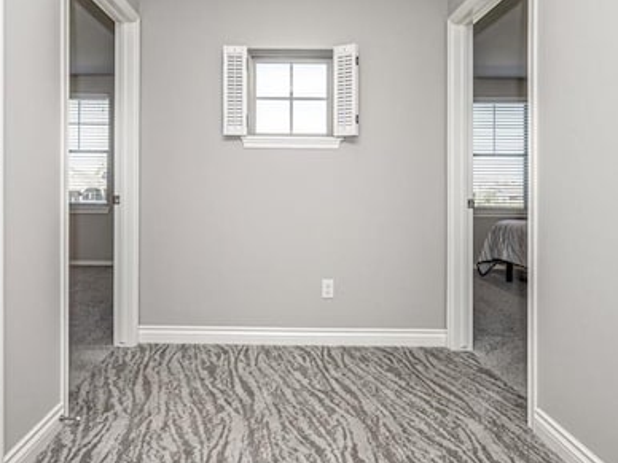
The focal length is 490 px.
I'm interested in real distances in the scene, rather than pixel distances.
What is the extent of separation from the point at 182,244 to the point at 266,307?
0.71 metres

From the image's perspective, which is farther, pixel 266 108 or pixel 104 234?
pixel 104 234

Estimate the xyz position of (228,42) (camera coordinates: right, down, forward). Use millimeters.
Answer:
(-544, -1274, 3164)

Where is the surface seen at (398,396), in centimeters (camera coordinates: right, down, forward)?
(44, 83, 259)

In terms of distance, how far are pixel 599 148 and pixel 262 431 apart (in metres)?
1.72

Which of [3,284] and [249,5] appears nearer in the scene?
[3,284]

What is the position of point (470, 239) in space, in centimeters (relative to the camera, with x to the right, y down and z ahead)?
(105, 4, 332)

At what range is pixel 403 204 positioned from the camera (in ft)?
10.9

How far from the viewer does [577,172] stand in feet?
6.29

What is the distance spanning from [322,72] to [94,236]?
176 inches

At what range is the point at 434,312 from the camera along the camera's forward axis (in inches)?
134

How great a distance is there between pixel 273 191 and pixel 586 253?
6.23ft

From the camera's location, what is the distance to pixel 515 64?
20.4ft

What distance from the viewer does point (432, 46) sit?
10.7 feet

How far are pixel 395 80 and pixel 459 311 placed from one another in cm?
158

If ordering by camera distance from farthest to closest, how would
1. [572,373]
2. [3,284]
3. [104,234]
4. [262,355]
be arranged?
1. [104,234]
2. [262,355]
3. [572,373]
4. [3,284]

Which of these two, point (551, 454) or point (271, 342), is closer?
point (551, 454)

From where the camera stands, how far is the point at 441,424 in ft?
7.61

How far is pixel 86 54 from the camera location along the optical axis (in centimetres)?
548

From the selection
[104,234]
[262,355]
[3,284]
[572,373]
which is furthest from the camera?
[104,234]

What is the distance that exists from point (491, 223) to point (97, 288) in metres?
5.14

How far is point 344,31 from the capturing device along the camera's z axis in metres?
3.22

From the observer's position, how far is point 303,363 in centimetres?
302
